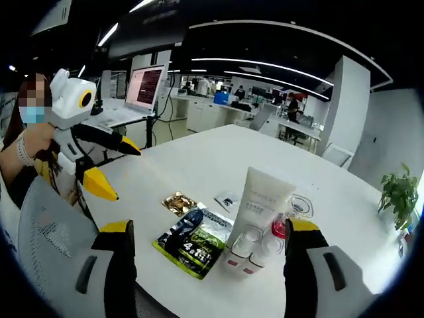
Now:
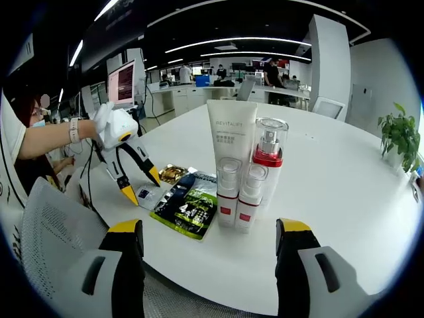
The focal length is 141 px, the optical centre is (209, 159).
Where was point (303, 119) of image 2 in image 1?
[312, 166]
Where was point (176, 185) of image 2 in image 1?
[183, 219]
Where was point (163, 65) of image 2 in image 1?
[186, 71]
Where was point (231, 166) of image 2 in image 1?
[253, 235]
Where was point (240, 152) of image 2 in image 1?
[264, 223]
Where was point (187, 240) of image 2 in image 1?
[187, 276]
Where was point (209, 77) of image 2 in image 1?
[228, 97]
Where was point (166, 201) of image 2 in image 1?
[171, 233]
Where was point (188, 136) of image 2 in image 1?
[200, 163]
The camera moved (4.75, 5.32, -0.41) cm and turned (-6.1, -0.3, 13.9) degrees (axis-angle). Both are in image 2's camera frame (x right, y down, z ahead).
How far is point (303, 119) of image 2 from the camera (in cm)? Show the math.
Match in image 1: (312, 166)
Lens distortion: too large to triangulate
Estimated depth ≈ 67.6 cm
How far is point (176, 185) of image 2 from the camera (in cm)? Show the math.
Match in image 1: (183, 219)
Lens distortion: too large to triangulate
Estimated depth ≈ 30.6 cm
